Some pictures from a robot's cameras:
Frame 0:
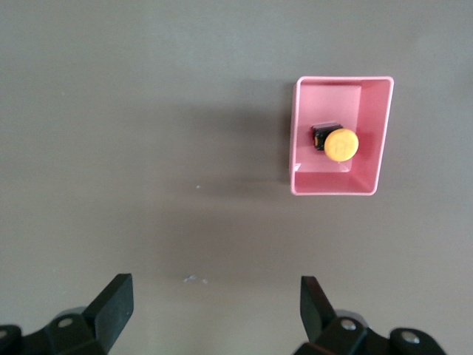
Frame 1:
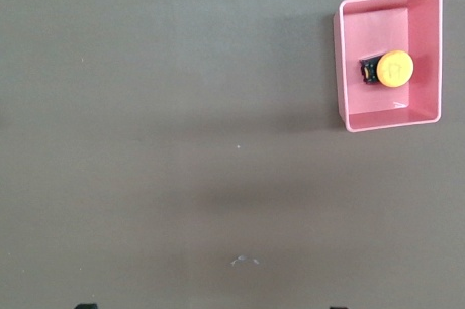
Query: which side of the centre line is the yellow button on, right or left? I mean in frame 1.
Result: right
